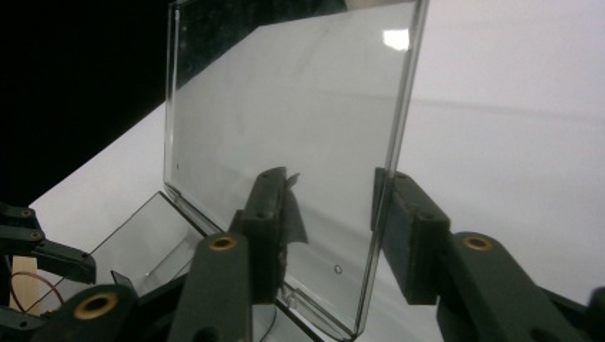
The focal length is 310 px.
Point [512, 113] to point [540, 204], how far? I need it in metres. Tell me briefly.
The segment joining point [512, 113] and point [540, 204] has a length of 0.07 metres.
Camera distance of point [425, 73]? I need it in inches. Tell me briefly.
From the viewpoint of this photo, point [425, 73] is 11 inches away.
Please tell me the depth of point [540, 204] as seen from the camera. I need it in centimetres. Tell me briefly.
In this image, the depth of point [540, 204] is roughly 15 centimetres.
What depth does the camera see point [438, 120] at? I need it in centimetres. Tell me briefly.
Point [438, 120] appears at a camera distance of 22 centimetres.
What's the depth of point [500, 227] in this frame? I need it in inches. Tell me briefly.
The depth of point [500, 227] is 6 inches.
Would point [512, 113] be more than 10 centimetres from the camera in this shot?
yes
